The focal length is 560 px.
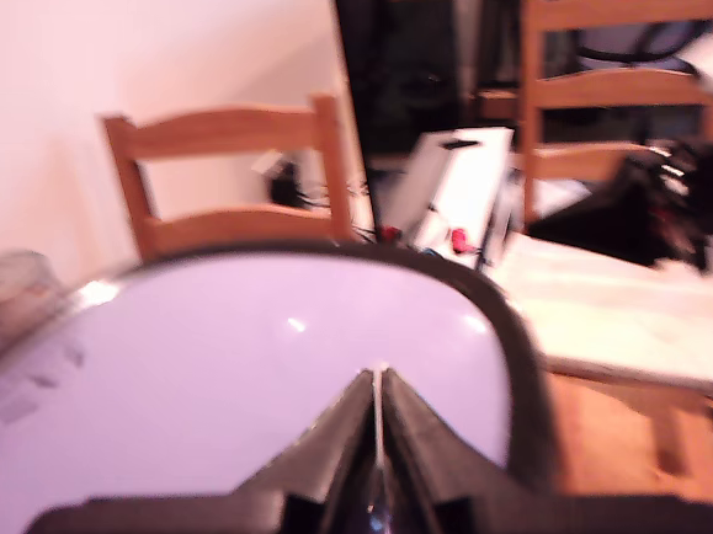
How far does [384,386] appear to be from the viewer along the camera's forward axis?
121mm

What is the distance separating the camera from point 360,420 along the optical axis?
10.4cm

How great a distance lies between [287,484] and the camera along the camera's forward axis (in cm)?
8.3

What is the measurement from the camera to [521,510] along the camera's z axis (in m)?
0.056

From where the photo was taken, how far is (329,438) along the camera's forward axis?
97mm

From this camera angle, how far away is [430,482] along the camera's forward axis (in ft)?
0.270

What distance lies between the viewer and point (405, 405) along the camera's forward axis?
0.110m

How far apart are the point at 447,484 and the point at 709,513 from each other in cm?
3.5

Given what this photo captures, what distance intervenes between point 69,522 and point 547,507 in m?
0.048

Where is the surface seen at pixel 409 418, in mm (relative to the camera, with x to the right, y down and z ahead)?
(10, 28, 104)

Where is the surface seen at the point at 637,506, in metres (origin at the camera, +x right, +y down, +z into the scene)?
(0.028, 0.024, 0.056)

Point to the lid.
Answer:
(264,382)

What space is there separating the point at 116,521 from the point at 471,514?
0.116ft

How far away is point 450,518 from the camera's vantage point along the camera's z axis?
66 mm

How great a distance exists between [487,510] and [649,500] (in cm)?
1.6
